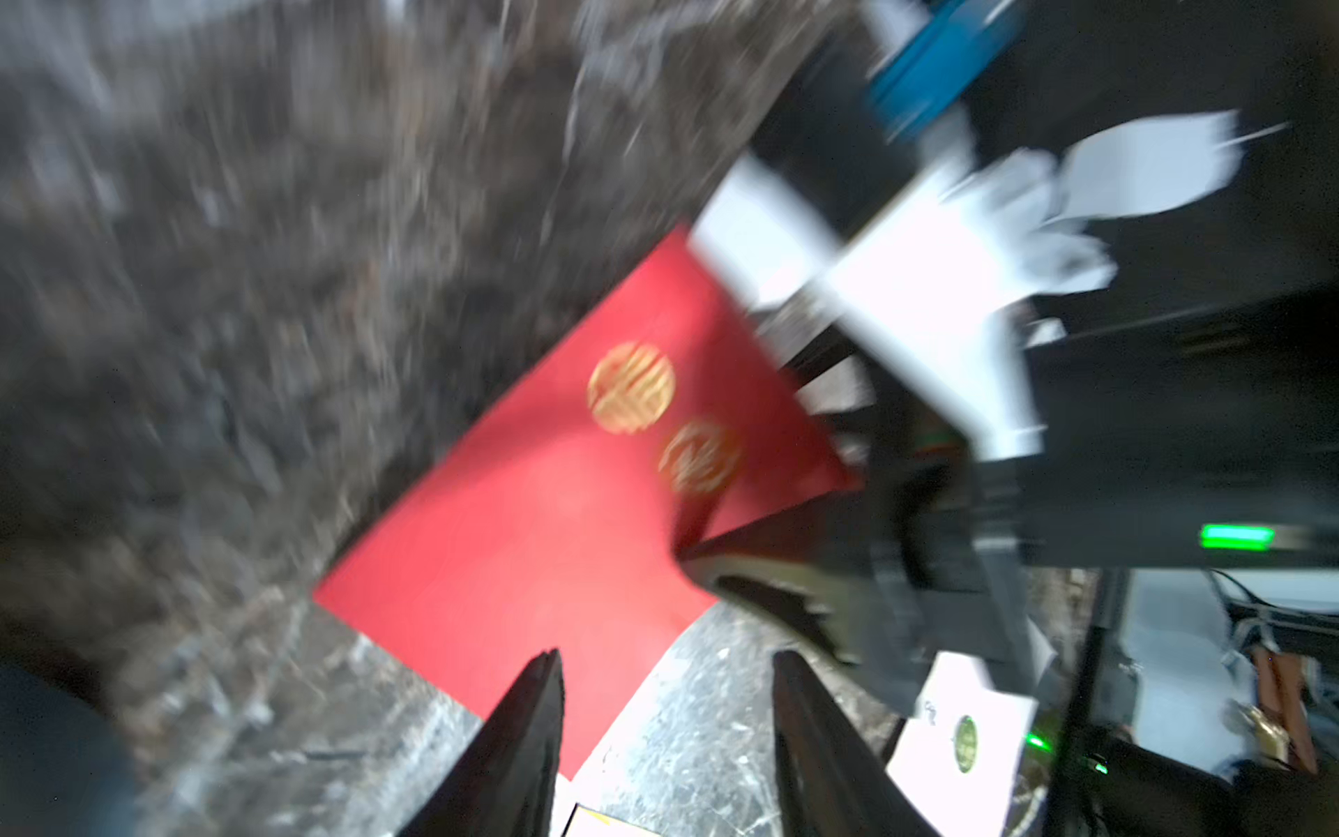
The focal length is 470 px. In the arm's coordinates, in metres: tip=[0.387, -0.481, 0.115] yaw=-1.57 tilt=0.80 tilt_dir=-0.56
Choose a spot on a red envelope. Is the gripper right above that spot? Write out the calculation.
Red envelope: pixel (653, 431)
Where the gripper would land: (552, 602)
Gap right in the picture: about 0.023 m
Gap up in the picture: about 0.053 m
Picture right, in the arm's axes = (cos(yaw), sin(yaw)) = (cos(-1.57), sin(-1.57)) = (0.001, -1.000)
Picture up, in the arm's axes = (-sin(yaw), cos(yaw)) = (1.000, 0.001)
Move = gap right * picture right + gap up * picture up = 0.023 * (0.001, -1.000) + 0.053 * (1.000, 0.001) = (0.053, -0.023) m
Goal = tip + move = (0.387, -0.481) + (0.053, -0.023) = (0.440, -0.504) m
Length of the move = sqrt(0.053^2 + (-0.023)^2) = 0.058 m
Lined up (within 0.02 m)? 0.058 >= 0.02, so no
